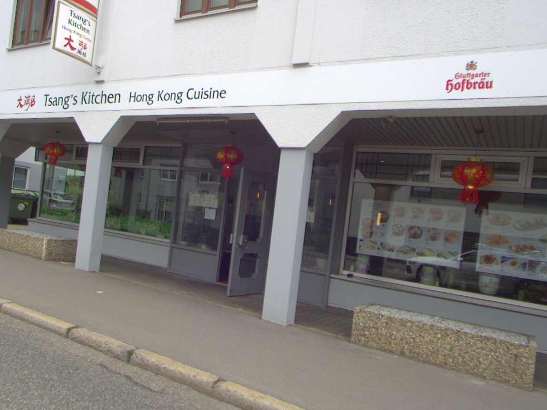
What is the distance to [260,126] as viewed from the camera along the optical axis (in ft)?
26.2

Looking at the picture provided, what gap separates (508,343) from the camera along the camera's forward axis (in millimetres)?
5004

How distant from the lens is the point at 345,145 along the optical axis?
8.55 metres

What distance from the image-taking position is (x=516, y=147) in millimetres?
7456

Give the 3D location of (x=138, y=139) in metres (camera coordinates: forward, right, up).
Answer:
(11.30, -3.48, 1.61)

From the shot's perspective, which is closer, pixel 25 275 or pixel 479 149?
pixel 25 275

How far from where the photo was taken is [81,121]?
8.70 metres

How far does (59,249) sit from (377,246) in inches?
258

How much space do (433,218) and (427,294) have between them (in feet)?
4.22

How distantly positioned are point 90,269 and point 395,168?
7.02m

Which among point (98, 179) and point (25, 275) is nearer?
point (25, 275)

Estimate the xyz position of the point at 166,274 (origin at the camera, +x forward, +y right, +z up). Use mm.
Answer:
(9816, -2414, -1510)

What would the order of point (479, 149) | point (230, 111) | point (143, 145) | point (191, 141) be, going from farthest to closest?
1. point (143, 145)
2. point (191, 141)
3. point (479, 149)
4. point (230, 111)

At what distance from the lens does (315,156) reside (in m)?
6.56

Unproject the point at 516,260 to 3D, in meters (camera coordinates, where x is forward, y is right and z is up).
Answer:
(7.37, 3.87, -0.86)

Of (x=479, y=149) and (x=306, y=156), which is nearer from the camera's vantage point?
(x=306, y=156)

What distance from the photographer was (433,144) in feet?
26.2

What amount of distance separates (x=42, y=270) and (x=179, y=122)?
12.0 feet

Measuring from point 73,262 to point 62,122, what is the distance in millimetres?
2966

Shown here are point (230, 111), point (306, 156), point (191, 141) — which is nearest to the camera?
point (306, 156)

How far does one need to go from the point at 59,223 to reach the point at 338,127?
32.3 ft

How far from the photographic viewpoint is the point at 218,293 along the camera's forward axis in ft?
27.2

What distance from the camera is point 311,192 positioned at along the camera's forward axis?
657 cm
